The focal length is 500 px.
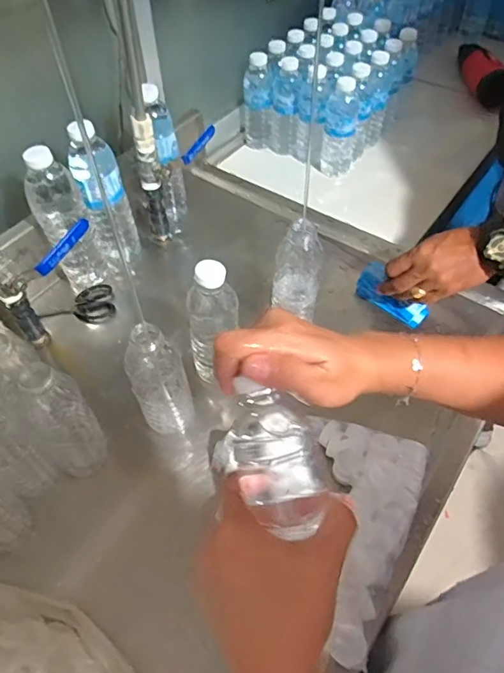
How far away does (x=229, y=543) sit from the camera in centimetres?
28.9

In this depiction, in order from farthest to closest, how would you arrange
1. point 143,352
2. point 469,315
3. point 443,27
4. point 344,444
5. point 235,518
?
point 443,27, point 469,315, point 344,444, point 143,352, point 235,518

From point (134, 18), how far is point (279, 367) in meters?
0.646

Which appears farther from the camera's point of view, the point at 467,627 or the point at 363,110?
the point at 363,110

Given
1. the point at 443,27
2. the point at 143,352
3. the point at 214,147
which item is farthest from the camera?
the point at 443,27

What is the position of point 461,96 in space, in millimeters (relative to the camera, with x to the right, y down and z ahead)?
(468, -535, 1110)

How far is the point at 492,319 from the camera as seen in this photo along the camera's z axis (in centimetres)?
69.5

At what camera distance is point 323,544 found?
0.286 metres

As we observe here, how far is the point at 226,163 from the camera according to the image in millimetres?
1015

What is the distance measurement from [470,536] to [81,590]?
126.0cm

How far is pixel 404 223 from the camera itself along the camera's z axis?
0.875 m

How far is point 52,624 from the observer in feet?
1.483

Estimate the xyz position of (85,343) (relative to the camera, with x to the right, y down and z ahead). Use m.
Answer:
(-0.228, 0.009, 0.682)

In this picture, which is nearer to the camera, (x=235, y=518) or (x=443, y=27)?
(x=235, y=518)

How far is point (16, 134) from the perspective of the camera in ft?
2.195

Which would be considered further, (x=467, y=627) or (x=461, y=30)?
(x=461, y=30)

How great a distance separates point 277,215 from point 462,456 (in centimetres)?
48.4

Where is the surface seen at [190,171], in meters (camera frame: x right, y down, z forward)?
(-0.108, -0.290, 0.875)

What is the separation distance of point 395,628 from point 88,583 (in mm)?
317

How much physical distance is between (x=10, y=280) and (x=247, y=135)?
0.613 metres

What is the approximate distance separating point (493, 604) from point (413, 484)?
0.207m

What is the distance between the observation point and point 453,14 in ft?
3.959

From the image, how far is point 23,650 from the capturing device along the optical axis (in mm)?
381
